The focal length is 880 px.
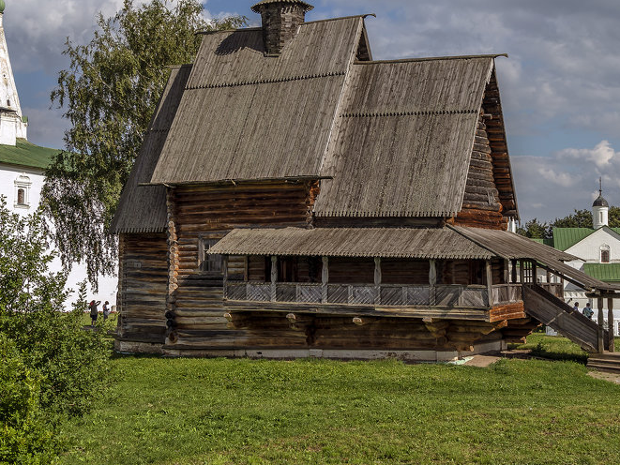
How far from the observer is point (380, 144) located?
2726 cm

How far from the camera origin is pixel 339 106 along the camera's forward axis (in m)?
27.8

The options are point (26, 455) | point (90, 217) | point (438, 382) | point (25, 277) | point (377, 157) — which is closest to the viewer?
point (26, 455)

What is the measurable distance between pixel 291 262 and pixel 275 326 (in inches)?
79.4

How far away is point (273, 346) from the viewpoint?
27616mm

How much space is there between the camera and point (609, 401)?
19.2m

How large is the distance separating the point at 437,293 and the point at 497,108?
819 cm

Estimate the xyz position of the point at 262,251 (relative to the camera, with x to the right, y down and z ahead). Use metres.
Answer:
(-1.36, 0.54, 25.28)

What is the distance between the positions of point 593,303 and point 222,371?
49797 mm

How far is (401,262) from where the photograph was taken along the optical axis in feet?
85.4

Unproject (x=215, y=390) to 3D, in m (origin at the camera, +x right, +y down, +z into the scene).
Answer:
(-2.30, 3.83, 21.76)

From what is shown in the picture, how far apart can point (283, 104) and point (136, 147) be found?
13.7 metres

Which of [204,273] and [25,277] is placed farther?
[204,273]

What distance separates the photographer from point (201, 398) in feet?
66.7

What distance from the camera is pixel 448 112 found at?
2704 centimetres

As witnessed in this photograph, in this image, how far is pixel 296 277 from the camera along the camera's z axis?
2755 centimetres

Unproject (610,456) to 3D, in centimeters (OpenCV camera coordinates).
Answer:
(459, 341, 1359)

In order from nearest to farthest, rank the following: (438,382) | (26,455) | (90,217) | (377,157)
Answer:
(26,455), (438,382), (377,157), (90,217)

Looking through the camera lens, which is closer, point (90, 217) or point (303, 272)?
point (303, 272)

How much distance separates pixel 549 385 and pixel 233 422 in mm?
8743

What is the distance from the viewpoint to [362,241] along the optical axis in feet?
81.4

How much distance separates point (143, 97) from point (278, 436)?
2719cm

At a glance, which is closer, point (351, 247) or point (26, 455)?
point (26, 455)
